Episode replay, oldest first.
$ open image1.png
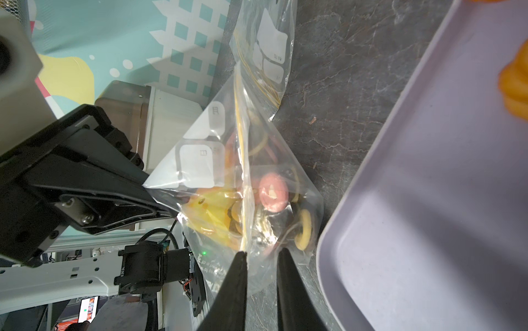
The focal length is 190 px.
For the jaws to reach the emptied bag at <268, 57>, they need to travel 0.8 cm right, 9.1 cm up and 15.9 cm forward.
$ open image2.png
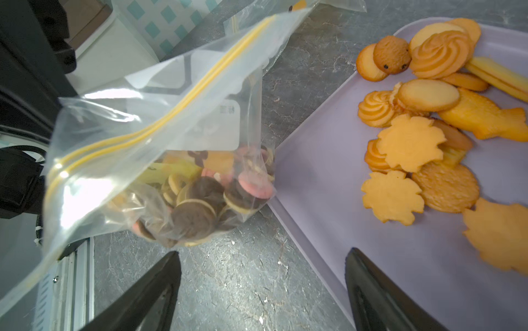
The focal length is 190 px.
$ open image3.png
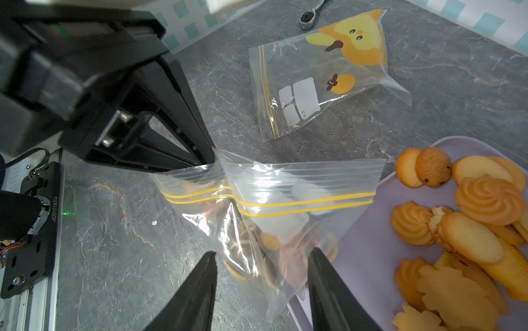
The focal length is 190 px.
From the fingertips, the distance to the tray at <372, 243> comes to 16.4 cm.
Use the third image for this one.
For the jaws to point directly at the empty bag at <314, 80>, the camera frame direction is up.
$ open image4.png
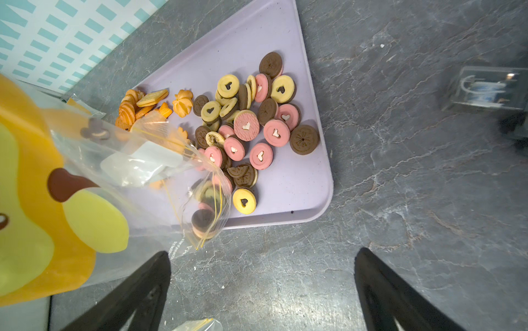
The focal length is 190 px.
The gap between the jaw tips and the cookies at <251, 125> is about 15.7 cm.
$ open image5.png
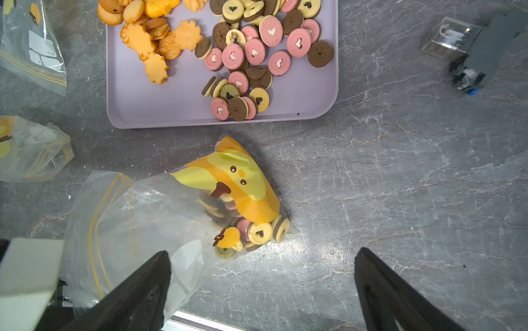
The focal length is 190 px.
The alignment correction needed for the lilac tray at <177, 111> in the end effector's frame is 13.9 cm left and 1.8 cm up.
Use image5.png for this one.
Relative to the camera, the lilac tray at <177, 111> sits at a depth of 30.6 cm.
